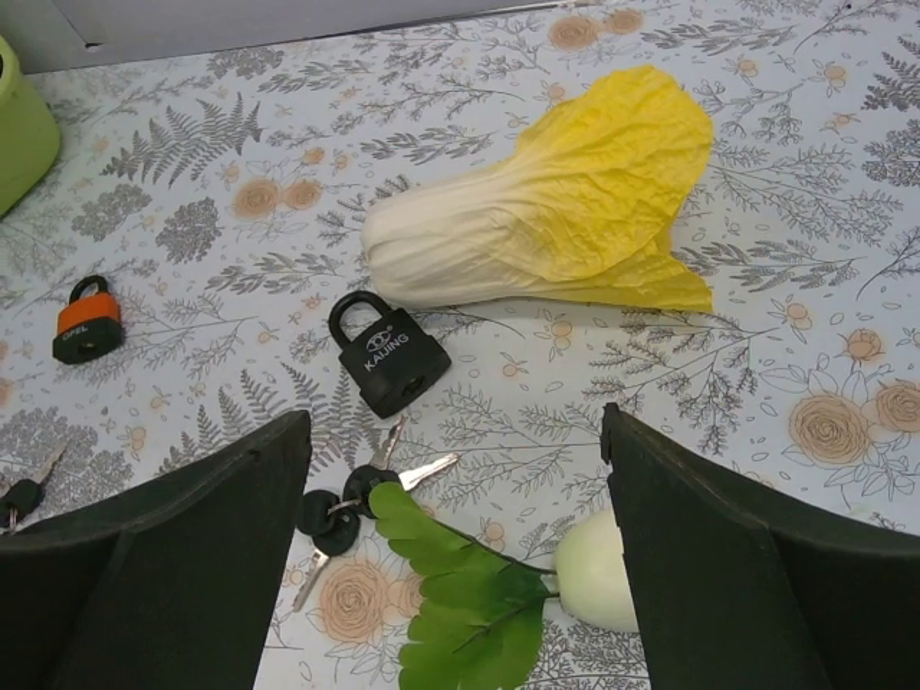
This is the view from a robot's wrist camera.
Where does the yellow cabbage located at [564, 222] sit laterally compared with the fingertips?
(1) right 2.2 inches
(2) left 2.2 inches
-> 1
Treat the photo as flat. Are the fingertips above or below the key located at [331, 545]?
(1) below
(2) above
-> 2
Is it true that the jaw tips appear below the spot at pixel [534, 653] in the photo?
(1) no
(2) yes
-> 1
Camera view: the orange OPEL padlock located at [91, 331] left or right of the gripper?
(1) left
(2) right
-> 1
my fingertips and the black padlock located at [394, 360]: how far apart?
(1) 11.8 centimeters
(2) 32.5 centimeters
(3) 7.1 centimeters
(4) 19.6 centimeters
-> 4
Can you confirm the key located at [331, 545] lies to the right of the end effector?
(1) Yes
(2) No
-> 2
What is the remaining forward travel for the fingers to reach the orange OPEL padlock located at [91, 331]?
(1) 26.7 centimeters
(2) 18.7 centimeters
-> 2
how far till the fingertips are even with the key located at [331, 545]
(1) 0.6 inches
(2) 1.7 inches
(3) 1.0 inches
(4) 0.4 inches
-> 2
